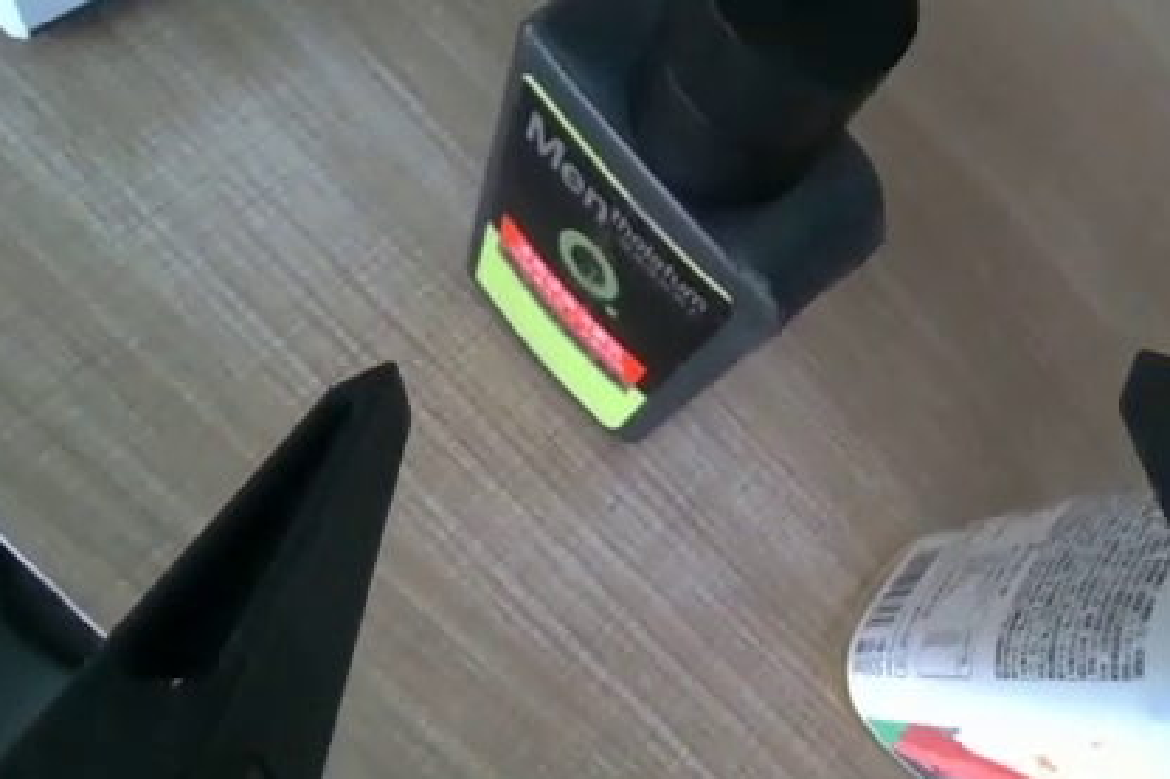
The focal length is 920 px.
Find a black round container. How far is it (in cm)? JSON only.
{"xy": [788, 21], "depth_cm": 11.4}
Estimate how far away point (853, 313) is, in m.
0.26
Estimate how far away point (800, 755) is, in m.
0.23
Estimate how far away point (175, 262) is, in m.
0.21
